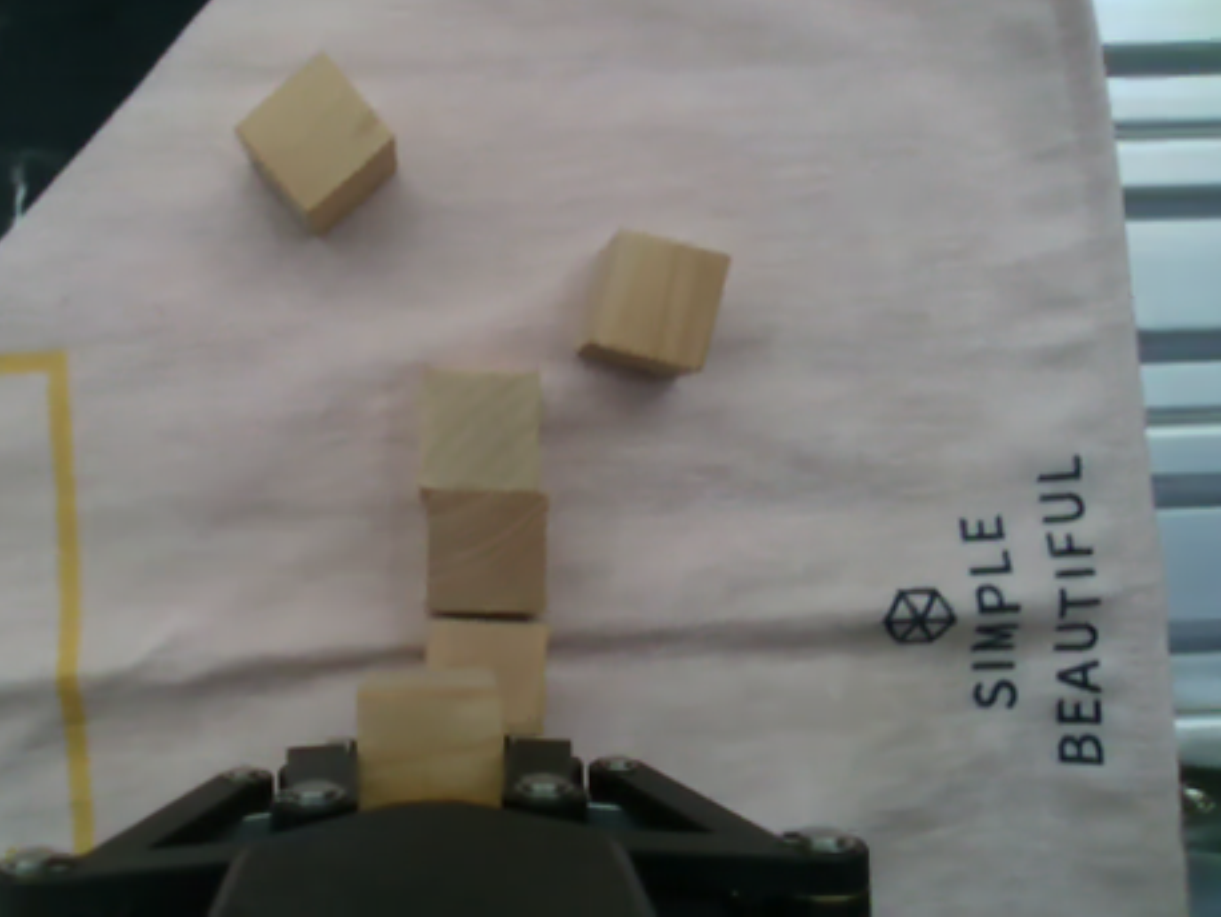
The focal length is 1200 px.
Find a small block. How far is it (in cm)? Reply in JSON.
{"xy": [486, 542], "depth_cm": 29.9}
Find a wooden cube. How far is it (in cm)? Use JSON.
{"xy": [505, 646], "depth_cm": 29.9}
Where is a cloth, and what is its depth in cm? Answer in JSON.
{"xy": [825, 115], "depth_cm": 33.3}
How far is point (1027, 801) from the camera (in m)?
0.325
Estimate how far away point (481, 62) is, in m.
0.333
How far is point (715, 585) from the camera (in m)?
0.326
